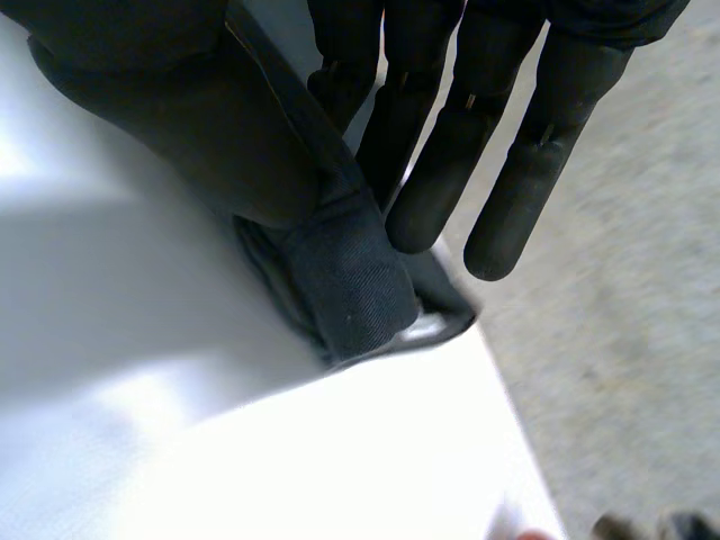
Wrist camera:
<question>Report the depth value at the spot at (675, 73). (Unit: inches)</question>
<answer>approx. 18.8 inches</answer>
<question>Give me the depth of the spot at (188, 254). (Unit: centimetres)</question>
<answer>approx. 20.7 centimetres</answer>
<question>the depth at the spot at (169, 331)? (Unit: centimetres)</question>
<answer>approx. 18.3 centimetres</answer>
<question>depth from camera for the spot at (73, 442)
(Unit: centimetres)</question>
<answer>approx. 13.8 centimetres</answer>
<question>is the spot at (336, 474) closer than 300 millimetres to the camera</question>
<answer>yep</answer>
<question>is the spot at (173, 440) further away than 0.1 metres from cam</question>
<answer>yep</answer>
